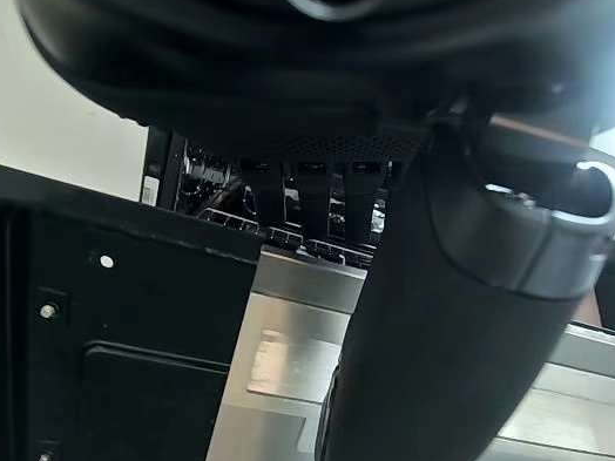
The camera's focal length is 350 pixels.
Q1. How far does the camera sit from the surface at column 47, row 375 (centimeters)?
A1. Its depth is about 8.5 cm.

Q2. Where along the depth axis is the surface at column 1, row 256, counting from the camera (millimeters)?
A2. Close to 73 mm.

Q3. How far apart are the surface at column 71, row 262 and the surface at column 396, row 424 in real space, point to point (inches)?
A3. They're about 2.9 in apart.

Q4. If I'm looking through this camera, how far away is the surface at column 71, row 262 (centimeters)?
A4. Estimated at 7.6 cm.

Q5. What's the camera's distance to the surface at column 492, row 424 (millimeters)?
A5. Somewhere near 69 mm.

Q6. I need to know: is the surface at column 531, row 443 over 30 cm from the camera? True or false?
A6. False

